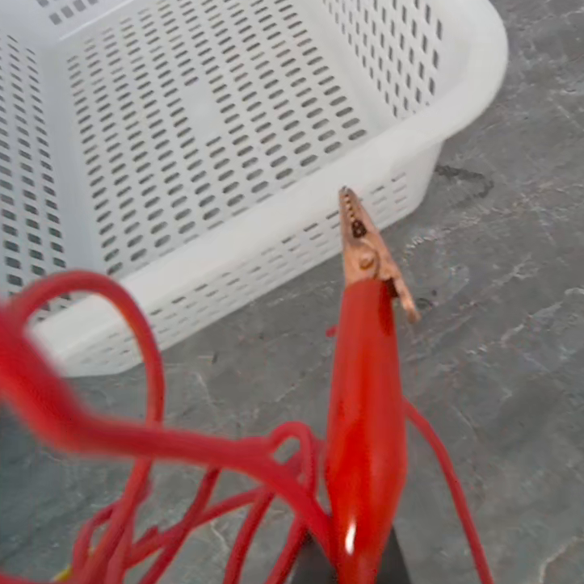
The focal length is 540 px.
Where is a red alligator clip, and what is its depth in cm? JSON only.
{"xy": [367, 449], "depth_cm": 7.6}
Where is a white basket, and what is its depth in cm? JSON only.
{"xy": [190, 35], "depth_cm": 39.0}
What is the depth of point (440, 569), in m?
0.216
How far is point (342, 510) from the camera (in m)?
0.073
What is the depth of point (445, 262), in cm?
27.3
